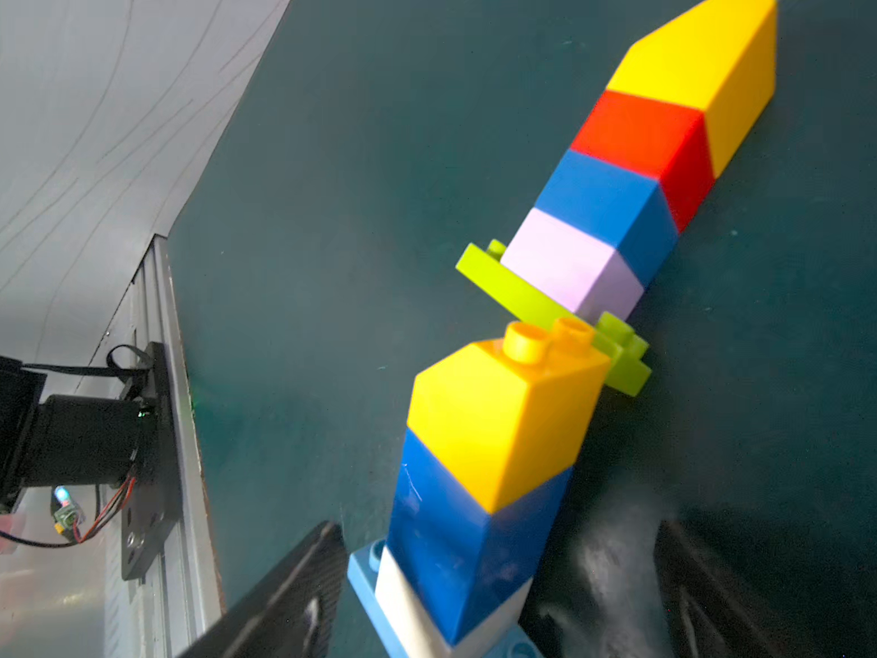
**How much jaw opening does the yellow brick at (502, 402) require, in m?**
about 0.045 meters

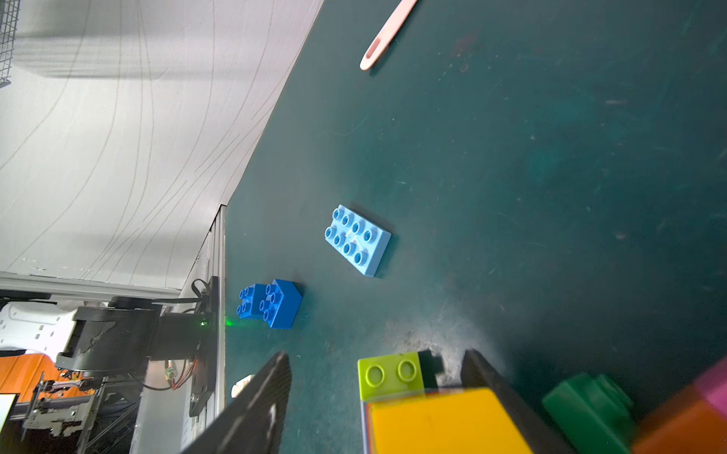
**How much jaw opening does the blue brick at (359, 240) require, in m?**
about 0.031 meters

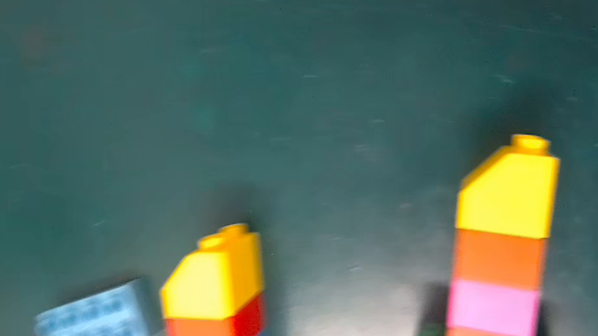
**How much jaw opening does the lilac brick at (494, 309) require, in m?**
about 0.018 meters

